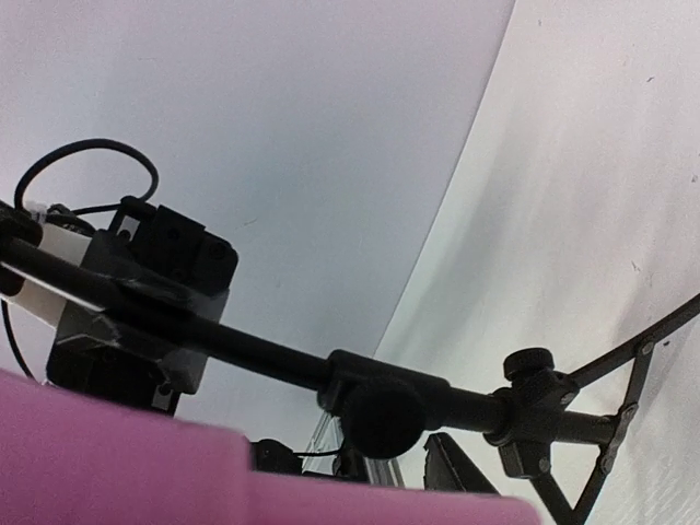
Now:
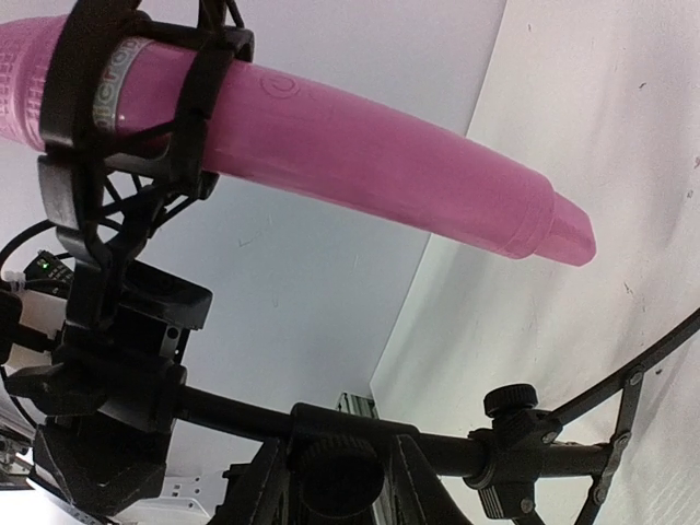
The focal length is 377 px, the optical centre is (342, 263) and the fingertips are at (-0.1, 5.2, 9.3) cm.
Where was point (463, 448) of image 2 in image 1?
[486, 404]
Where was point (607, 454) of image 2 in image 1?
[614, 425]
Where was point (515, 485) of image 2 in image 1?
[534, 444]
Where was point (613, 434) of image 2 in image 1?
[621, 405]
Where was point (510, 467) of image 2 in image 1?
[529, 426]
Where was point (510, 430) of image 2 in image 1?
[530, 389]
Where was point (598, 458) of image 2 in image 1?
[607, 428]
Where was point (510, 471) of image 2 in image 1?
[528, 431]
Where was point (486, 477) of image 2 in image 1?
[506, 435]
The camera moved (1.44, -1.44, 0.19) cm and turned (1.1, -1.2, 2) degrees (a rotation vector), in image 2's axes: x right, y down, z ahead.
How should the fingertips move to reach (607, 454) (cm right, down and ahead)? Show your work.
Match in image 1: (614, 425)
Lens distortion: too large to triangulate
Depth by eye ≈ 13.2 cm
Right of the camera ≈ 12.6 cm
Down from the camera ≈ 9.1 cm
From the fingertips = (right, down, depth) - fingertips = (12.6, 9.1, 13.2) - (-0.1, 5.2, 9.3) = (12.7, 3.9, 3.9) cm
Is that point where the fingertips would close? no
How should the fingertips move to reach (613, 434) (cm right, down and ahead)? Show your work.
Match in image 1: (621, 405)
Lens distortion: too large to triangulate
Depth by eye ≈ 13.7 cm
Right of the camera ≈ 13.2 cm
Down from the camera ≈ 8.3 cm
From the fingertips = (right, down, depth) - fingertips = (13.2, 8.3, 13.7) - (-0.1, 5.2, 9.3) = (13.3, 3.1, 4.4) cm
Is that point where the fingertips would close? no
